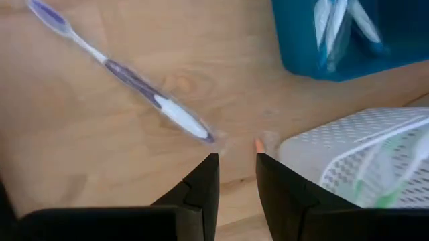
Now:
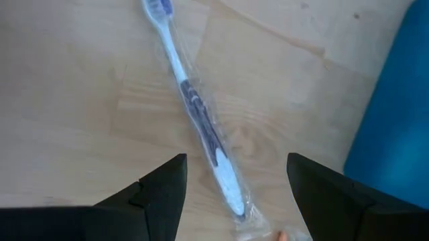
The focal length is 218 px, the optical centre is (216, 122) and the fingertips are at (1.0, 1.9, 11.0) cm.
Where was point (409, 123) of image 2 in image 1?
out of view
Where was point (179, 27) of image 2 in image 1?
[81, 28]
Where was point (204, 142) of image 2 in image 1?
[143, 96]
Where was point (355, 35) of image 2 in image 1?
out of view
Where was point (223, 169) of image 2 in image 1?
[169, 108]
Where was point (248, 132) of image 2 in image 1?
[177, 74]
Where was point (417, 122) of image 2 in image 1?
out of view
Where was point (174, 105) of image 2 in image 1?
[111, 81]
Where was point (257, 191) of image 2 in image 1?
[210, 115]
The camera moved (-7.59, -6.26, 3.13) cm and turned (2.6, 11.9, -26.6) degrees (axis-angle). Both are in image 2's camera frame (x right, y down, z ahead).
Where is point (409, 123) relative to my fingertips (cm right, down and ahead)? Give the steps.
Same point in image 1: out of view, so can't triangulate
Depth by eye: about 15.4 cm
Right of the camera: about 13.8 cm
Down from the camera: about 0.0 cm
From the fingertips = (right, down, depth) - fingertips = (13.8, 0.0, 15.4) - (1.0, 1.9, 11.0) = (12.8, -1.9, 4.4) cm
Between the fingers? no
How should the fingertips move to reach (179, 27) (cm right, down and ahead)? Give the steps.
Same point in image 1: (81, 28)
Lens distortion: small
Without the rotation = (81, 28) rotated by (-2.6, -11.9, 26.6) degrees = (80, -40)
Parallax in x = 80 - 179 = -99 px
Pixels from centre = 80 - 216 = -136 px
Depth = (focal length * move right - pixels from centre * move ahead) / parallax = (218 * (-7.59) - (-136) * 3.13) / (-99) = (-1654.62 - (-425.68)) / (-99) = -1228.94 / (-99) = 12.4 cm
Right of the camera = (x - centre x) * depth / focal length = (179 - 216) * 12.4 / 218 = -2.1 cm
Down from the camera = (y - centre y) * depth / focal length = (27 - 122) * 12.4 / 218 = -5.4 cm
From the fingertips = (right, down, depth) - fingertips = (-2.1, -5.4, 12.4) - (1.0, 1.9, 11.0) = (-3.1, -7.3, 1.4) cm
Between the fingers? no
